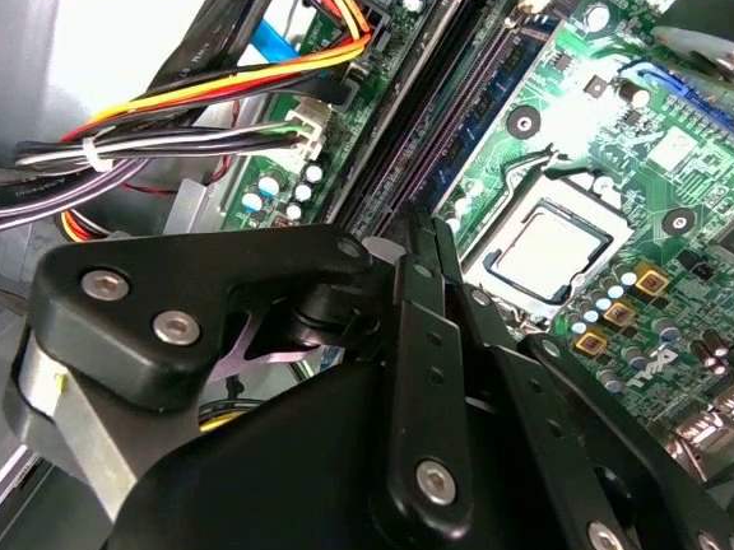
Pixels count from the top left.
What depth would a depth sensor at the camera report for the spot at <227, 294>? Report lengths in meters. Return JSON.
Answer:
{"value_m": 0.088}
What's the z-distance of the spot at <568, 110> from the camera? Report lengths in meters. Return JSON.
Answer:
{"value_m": 0.174}
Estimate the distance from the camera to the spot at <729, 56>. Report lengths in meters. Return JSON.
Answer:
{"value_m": 0.108}
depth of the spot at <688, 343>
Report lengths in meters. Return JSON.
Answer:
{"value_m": 0.223}
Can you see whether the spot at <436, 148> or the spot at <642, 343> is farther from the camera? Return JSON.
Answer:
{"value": "spot at <642, 343>"}
